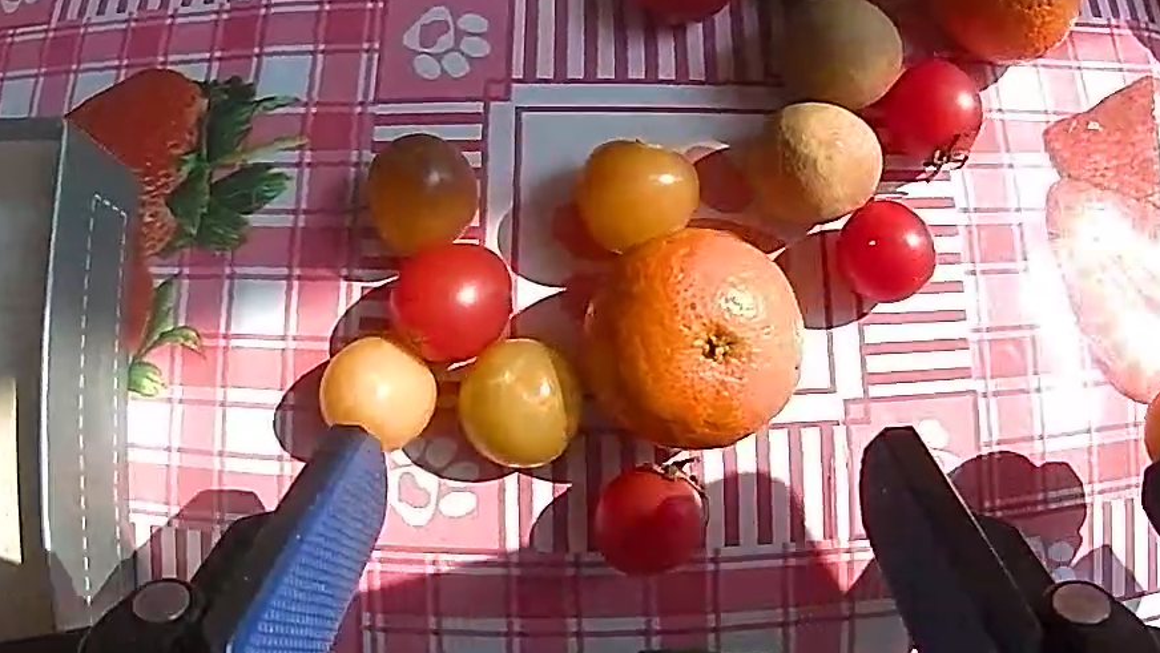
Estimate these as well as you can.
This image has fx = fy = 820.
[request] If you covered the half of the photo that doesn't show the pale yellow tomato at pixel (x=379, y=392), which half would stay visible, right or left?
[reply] left
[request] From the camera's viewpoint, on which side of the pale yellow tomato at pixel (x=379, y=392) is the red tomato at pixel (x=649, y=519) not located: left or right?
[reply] left
